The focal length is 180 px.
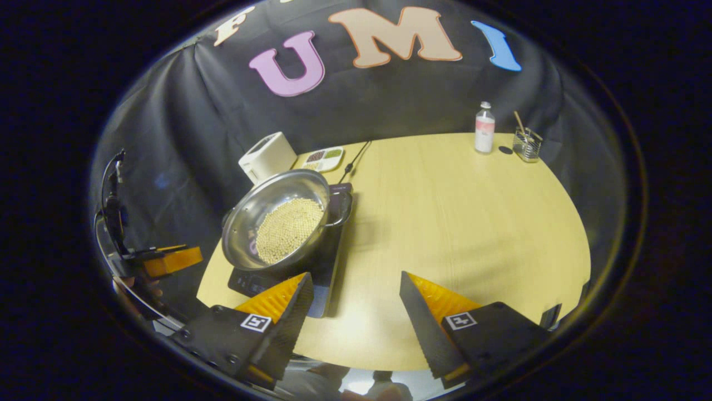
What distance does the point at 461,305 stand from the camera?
0.081 m

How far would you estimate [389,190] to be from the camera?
17.32 inches

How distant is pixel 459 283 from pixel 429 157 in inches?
16.04

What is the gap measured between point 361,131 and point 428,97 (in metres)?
0.301

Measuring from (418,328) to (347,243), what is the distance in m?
0.286

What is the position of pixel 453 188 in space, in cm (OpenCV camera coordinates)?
(23.5, -4.5, 38.8)

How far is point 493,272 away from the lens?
22.4 cm

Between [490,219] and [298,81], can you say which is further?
[298,81]

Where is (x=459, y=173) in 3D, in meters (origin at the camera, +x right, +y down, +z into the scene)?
(0.274, -0.095, 0.417)

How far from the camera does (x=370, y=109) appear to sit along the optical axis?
571mm

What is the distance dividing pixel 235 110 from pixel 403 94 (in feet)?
2.134

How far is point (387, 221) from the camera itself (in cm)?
37.3

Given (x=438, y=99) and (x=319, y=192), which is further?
(x=438, y=99)

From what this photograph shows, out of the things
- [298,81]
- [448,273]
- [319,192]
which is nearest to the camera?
[448,273]

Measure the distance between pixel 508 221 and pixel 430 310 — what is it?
337mm

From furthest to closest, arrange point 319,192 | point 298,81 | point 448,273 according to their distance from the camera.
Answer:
point 298,81, point 319,192, point 448,273

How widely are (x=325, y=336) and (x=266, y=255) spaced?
0.234 metres

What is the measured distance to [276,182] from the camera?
1.420 ft

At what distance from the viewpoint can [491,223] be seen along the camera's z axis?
28.8 centimetres

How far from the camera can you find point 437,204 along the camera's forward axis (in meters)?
0.370

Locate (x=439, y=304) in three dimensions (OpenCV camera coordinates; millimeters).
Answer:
(52, 71, 87)

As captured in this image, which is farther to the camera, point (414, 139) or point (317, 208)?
point (414, 139)

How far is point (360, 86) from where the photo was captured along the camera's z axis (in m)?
0.492
